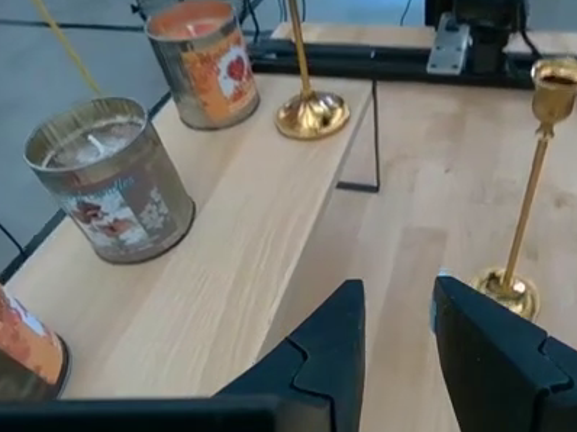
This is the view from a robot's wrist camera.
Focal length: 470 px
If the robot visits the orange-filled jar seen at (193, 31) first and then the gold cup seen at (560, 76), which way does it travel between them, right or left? right
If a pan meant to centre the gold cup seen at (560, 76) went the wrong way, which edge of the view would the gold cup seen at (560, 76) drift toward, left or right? right
